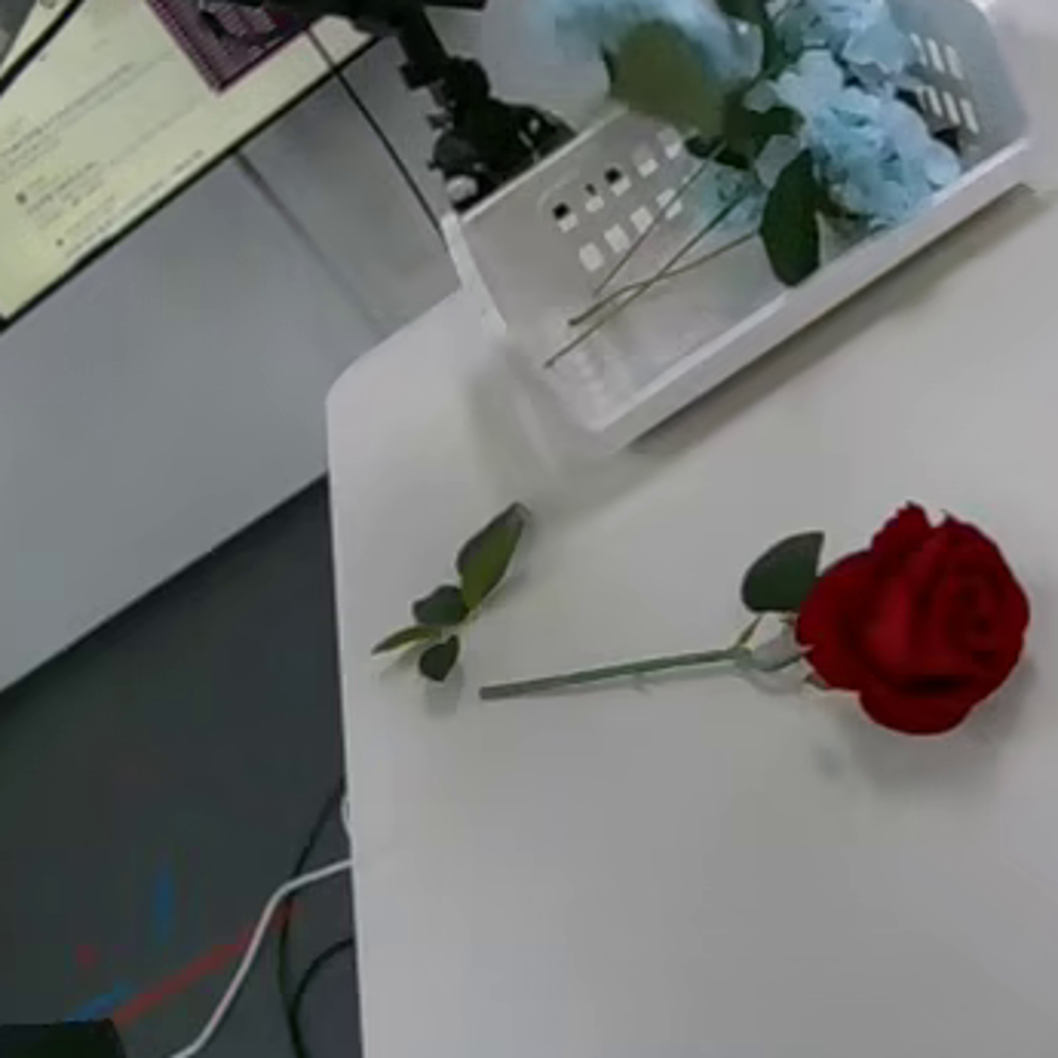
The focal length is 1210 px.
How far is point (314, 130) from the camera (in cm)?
239.1
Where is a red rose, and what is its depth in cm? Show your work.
Pixel: (921, 627)
Edge pixels: (849, 692), (995, 547)
Size in pixels = sqrt((995 - 849)^2 + (692 - 547)^2) = 206 px
Real size: about 8.4 cm
Distance = focal length * real size / size in pixels = 1210 * 8.4 / 206 = 49.3 cm
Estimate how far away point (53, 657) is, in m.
2.89
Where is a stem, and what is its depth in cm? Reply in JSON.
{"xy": [685, 660], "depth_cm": 60.6}
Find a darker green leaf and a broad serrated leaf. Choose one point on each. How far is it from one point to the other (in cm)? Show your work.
Darker green leaf: pixel (792, 240), depth: about 71.4 cm
Broad serrated leaf: pixel (783, 581), depth: about 56.3 cm
Gap across the image: about 18.7 cm
Depth gap = 71.4 - 56.3 = 15.1 cm
Straight-line distance = sqrt(gap across the image^2 + depth gap^2) = sqrt(18.7^2 + 15.1^2) = 24.0 cm
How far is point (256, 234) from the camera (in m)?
2.48
